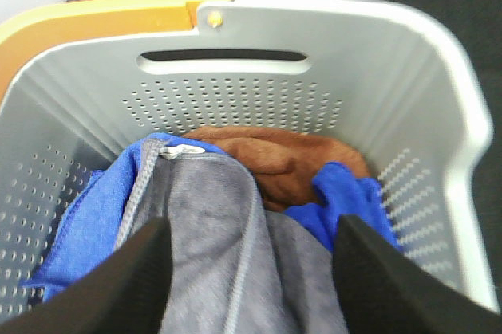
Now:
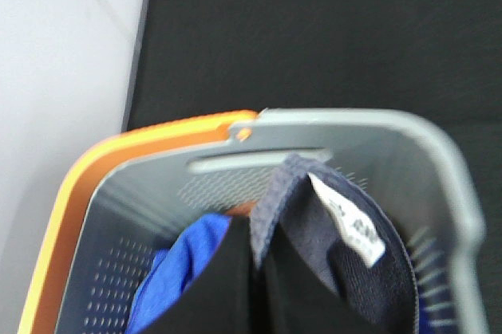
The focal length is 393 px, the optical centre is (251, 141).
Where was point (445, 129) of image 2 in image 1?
hidden
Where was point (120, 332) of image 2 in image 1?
[42, 255]
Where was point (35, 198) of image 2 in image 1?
out of view
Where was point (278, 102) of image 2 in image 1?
hidden
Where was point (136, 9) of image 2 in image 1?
out of view
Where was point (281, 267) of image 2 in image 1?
on the gripper
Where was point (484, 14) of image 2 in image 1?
out of view
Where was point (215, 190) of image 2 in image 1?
[174, 96]
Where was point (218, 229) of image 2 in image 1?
hidden
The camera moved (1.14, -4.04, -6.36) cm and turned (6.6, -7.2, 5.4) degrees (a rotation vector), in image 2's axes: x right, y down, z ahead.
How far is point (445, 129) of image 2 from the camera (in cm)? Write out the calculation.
Same point in image 1: hidden, so can't triangulate
Estimated depth: about 44.8 cm
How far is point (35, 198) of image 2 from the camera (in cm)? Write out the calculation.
Same point in image 1: out of view, so can't triangulate
Estimated depth: about 47.0 cm
